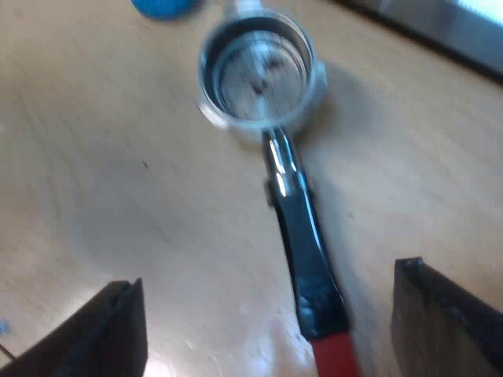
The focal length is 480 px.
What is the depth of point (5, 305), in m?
0.26
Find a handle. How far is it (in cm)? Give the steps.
Position in the image: (322, 317)
Edges: (276, 128), (326, 334)
Size in the image = sqrt((326 - 276)^2 + (334 - 128)^2) = 212 px
Physical size ≈ 9.9 cm
Distance from the camera = focal length * physical size / size in the image = 480 * 9.9 / 212 = 22.4 cm
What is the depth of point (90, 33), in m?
0.29
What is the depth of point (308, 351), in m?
0.24
